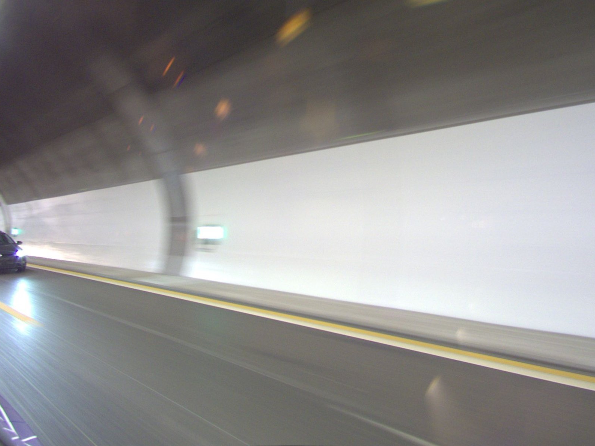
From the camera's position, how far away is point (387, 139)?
6.70 meters

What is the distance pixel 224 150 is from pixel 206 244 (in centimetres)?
273

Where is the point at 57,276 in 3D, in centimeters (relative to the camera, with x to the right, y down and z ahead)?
(-774, 166, 1184)

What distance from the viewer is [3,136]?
16.8 meters

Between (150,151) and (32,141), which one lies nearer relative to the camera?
(150,151)

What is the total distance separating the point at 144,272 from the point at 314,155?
7.77 m

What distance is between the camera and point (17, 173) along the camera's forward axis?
19483mm

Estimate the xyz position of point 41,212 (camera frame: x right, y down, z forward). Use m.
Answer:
(-13.95, -0.57, 20.00)

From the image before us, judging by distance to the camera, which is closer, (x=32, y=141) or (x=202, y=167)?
(x=202, y=167)

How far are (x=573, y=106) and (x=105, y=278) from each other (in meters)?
11.6

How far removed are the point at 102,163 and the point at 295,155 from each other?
9141 mm

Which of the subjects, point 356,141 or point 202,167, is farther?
point 202,167

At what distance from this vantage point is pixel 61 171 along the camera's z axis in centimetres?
1616

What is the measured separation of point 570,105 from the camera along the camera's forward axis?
196 inches

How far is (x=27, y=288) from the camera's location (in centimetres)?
942

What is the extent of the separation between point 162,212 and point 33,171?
10569 millimetres

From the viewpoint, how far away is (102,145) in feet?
42.3

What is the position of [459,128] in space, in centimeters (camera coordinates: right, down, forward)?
(255, -146, 589)

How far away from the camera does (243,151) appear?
8999mm

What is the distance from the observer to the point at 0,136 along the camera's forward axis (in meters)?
16.9

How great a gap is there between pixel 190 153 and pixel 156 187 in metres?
2.56

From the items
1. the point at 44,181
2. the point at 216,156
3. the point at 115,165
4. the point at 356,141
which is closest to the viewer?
the point at 356,141

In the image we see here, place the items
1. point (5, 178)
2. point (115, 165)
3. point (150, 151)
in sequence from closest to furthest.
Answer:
point (150, 151)
point (115, 165)
point (5, 178)
